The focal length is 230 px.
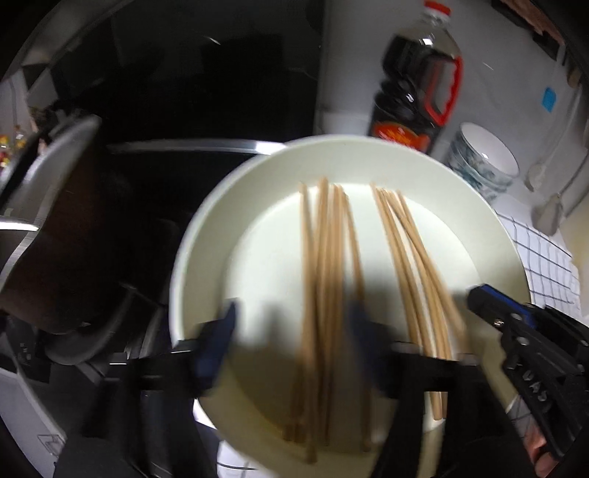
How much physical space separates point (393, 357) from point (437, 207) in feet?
0.70

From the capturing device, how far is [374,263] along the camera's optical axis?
0.20 m

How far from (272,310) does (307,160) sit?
141 millimetres

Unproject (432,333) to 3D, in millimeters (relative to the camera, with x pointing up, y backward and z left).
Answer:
(-76, -160, -120)

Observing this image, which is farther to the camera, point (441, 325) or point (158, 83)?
point (158, 83)

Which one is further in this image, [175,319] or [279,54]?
[279,54]

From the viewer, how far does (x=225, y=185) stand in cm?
16.2

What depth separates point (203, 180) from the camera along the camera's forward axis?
0.28m

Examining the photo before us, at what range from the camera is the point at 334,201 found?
22.5cm

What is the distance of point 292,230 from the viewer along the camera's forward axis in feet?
0.69

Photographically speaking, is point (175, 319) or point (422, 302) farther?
point (422, 302)

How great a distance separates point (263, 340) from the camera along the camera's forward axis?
6.28 inches

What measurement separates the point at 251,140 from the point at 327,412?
0.34 meters

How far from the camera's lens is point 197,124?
29.8 centimetres

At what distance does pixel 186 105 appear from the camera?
0.27 meters

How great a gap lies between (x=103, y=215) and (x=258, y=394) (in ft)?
0.56

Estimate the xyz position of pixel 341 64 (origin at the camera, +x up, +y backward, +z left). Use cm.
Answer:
(27.3, -25.3, -7.1)
